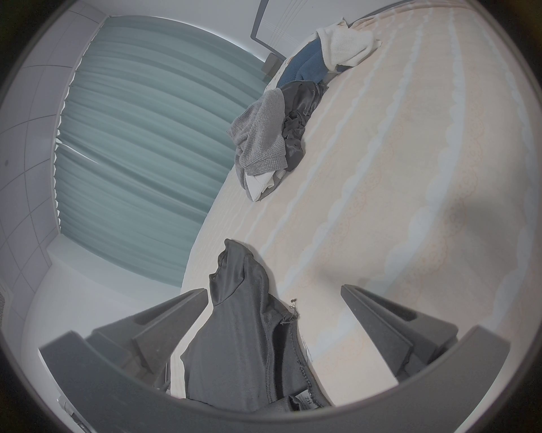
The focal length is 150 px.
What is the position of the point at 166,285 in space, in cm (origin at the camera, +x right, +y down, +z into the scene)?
(-176.3, 116.4, 200.8)

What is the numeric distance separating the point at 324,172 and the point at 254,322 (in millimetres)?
215

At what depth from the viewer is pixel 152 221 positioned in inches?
59.64

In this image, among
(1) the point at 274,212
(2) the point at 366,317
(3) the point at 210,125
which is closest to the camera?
(2) the point at 366,317

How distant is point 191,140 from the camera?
48.50 inches

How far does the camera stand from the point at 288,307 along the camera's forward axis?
143 mm

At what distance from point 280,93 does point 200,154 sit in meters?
1.341

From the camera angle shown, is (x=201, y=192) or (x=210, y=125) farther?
(x=201, y=192)

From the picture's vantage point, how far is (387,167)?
4.25 inches

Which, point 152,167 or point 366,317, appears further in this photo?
point 152,167

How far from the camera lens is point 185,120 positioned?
1117mm

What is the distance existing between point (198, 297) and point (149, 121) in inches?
69.40

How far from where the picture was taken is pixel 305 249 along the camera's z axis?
0.528 ft

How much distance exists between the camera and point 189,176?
139.4cm

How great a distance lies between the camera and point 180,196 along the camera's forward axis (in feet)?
4.825

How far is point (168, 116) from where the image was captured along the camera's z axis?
1.048 m

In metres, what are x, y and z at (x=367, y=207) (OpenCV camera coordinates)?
(0.085, -0.008, 0.116)

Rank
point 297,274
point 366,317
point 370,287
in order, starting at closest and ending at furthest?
point 366,317, point 370,287, point 297,274

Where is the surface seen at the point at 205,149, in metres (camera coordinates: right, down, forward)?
(-0.655, -0.675, 1.307)

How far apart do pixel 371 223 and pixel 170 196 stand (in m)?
1.816

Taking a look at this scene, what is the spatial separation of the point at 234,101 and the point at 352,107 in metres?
1.437

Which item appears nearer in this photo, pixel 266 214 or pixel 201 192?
pixel 266 214

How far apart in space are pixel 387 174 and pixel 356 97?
170 mm
